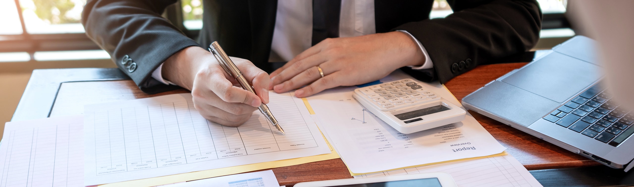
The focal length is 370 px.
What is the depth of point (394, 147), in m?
0.637
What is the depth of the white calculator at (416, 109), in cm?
71.1
